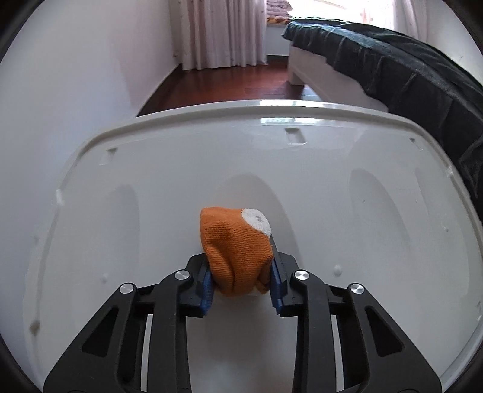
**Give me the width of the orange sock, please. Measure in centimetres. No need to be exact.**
The orange sock is approximately 3 cm in width.

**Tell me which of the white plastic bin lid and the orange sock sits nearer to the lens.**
Of the two, the white plastic bin lid and the orange sock, the one nearest the camera is the orange sock.

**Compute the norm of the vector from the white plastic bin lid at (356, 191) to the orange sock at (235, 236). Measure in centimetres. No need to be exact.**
From the white plastic bin lid at (356, 191) to the orange sock at (235, 236) it is 13 cm.

